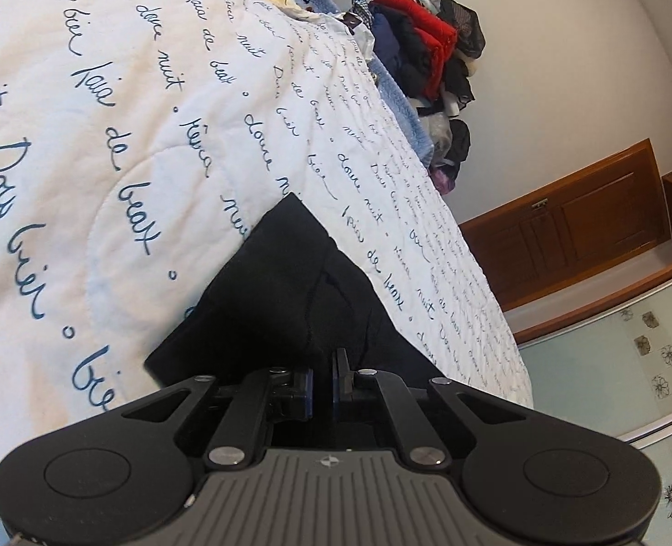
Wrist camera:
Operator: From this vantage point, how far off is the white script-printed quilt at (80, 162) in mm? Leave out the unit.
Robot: 122
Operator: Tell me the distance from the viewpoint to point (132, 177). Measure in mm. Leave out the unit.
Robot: 151
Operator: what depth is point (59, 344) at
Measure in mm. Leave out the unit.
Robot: 99
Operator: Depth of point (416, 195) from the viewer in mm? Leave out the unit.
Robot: 587
